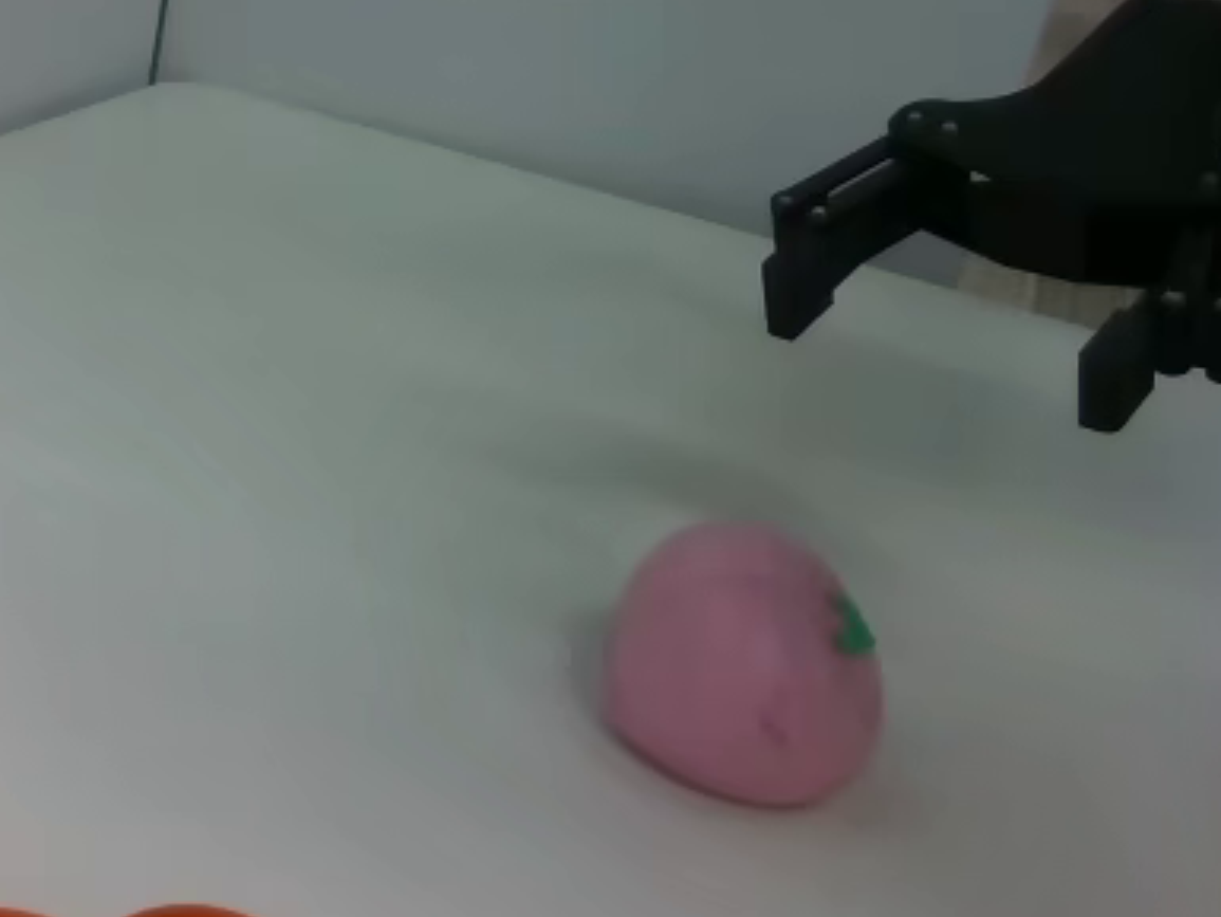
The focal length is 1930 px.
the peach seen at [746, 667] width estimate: 5.7 cm
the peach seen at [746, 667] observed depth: 39.6 cm
